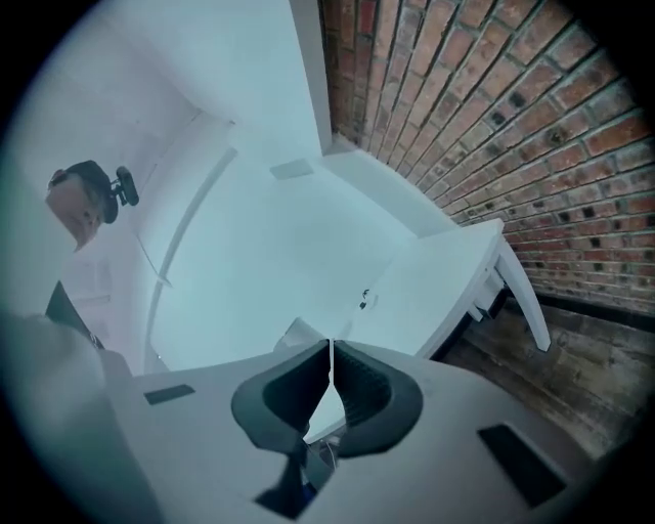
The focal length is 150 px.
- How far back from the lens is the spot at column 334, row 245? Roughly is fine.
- Approx. 83 centimetres
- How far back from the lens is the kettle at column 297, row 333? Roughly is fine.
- Approx. 53 centimetres
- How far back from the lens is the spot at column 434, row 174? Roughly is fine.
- Approx. 49 centimetres
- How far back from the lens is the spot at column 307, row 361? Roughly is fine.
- Approx. 8 centimetres
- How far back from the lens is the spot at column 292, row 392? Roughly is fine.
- Approx. 6 centimetres
